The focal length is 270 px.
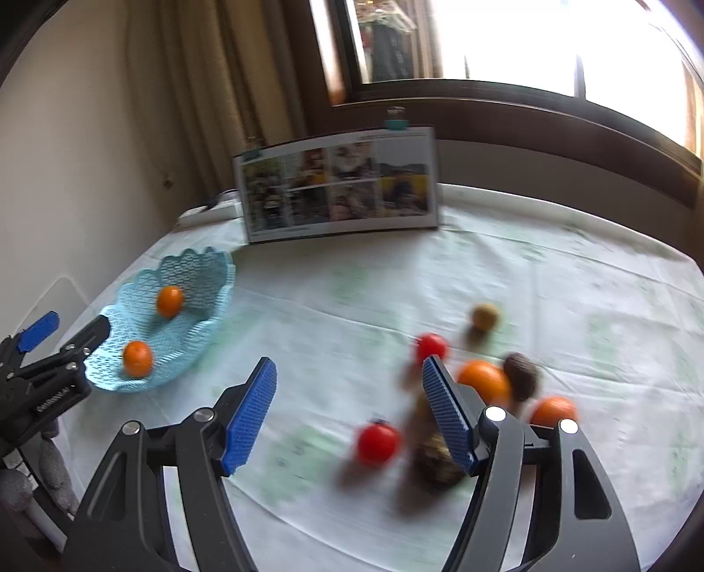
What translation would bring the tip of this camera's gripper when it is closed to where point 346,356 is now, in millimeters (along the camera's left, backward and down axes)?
(4, -92, 19)

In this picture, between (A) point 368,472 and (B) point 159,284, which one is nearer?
(A) point 368,472

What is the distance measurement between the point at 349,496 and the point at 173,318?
0.288m

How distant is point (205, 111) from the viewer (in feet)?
2.112

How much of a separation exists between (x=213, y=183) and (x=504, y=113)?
36.70 inches

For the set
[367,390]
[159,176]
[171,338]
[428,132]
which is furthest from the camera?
[159,176]

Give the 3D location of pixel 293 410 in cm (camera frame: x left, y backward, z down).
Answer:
(4.2, -18.8, 9.2)

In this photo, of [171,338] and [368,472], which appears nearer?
[368,472]

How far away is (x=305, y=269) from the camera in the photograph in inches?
12.83

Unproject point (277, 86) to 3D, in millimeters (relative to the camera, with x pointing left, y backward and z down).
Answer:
(214, -620, -607)

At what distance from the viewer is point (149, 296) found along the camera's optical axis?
0.297m

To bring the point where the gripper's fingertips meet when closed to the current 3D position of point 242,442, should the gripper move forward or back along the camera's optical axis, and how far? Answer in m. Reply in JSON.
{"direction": "back", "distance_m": 0.057}

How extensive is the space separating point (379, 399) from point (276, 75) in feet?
2.844

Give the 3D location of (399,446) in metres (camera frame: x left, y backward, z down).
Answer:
(-0.033, -0.156, 0.104)

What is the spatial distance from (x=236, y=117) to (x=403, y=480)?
0.877 m

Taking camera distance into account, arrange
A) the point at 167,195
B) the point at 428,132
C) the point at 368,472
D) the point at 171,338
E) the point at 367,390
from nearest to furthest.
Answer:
the point at 368,472, the point at 367,390, the point at 171,338, the point at 428,132, the point at 167,195

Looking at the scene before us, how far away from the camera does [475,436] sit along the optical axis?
0.213 ft

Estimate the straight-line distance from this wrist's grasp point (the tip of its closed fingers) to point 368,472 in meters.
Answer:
0.083

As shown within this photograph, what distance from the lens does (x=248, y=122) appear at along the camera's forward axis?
2.189 feet

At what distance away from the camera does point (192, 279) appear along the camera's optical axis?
1.030 feet

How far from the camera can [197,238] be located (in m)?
0.472

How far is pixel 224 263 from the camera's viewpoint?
0.911ft

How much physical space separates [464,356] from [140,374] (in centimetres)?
31.3

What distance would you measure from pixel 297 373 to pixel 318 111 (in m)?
0.786

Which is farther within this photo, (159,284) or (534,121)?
(534,121)

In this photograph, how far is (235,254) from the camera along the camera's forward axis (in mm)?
391

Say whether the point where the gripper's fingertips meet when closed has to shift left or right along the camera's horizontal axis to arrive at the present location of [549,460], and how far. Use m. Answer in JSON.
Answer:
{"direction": "right", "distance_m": 0.060}
